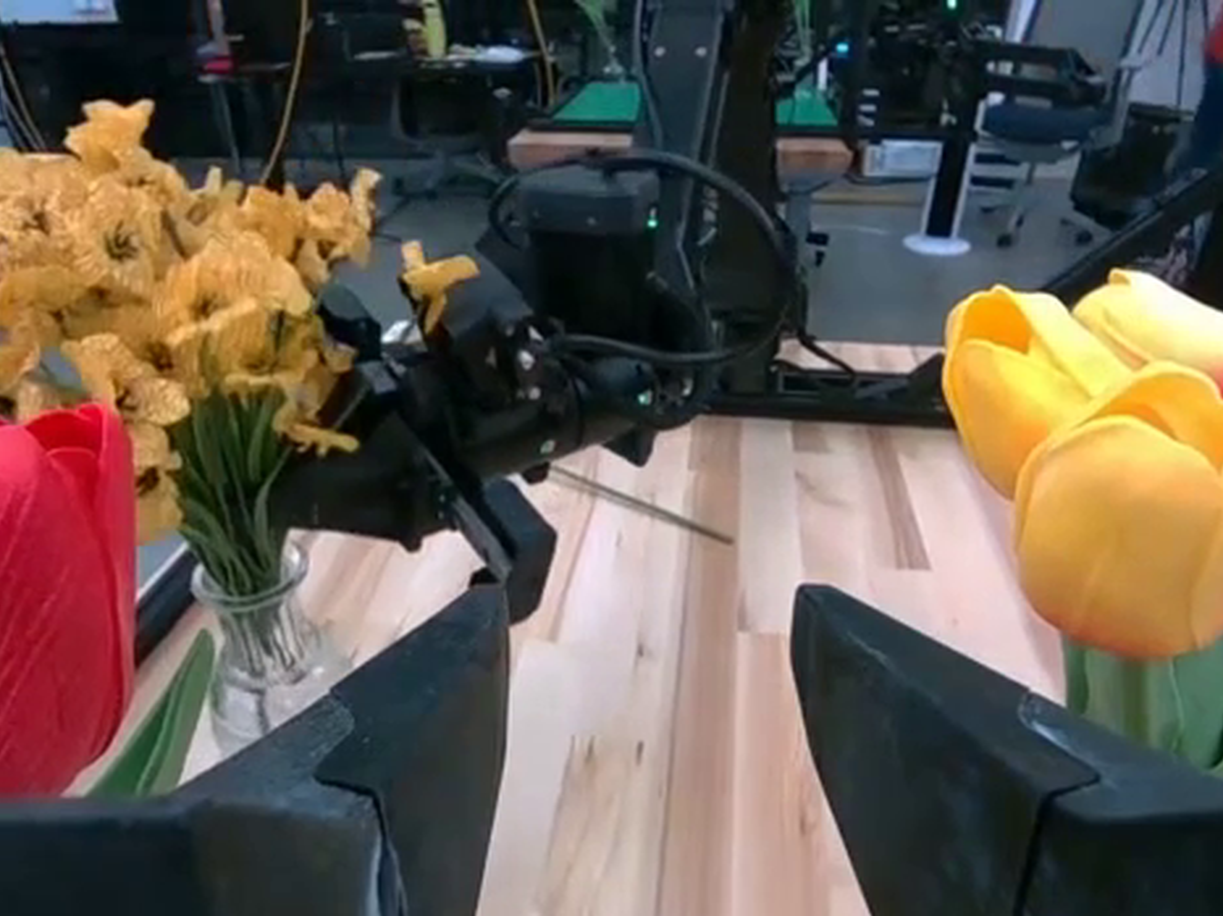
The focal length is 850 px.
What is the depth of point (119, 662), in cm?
9.8
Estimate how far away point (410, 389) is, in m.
0.335
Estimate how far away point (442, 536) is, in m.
0.630
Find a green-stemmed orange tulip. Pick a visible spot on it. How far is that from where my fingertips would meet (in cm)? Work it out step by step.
Where the fingertips would meet: at (652, 629), depth ≈ 11.0 cm
Green-stemmed orange tulip: at (1150, 486), depth ≈ 10.2 cm
Ahead = object depth - fingertip depth = 10.2 - 11.0 = -0.8 cm
Right of the fingertips ≈ 6.0 cm
Down from the fingertips ≈ -1.8 cm
Distance = √(ahead² + right² + down²) = √((-0.8)² + 6.0² + (-1.8)²) = 6.3 cm
